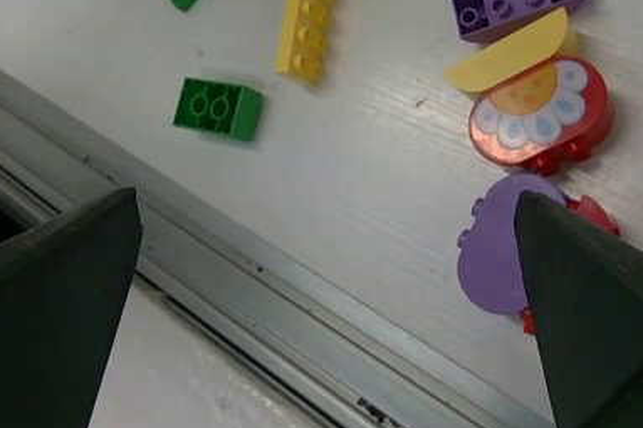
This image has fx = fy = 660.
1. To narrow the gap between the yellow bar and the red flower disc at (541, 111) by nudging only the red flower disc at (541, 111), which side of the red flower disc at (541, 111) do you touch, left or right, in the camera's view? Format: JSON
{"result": "right"}
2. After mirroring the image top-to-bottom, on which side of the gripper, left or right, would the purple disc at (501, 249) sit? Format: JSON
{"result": "right"}
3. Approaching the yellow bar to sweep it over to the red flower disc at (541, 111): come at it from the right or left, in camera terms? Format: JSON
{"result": "left"}
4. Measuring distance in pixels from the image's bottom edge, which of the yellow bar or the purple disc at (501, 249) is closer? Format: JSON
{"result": "the purple disc"}
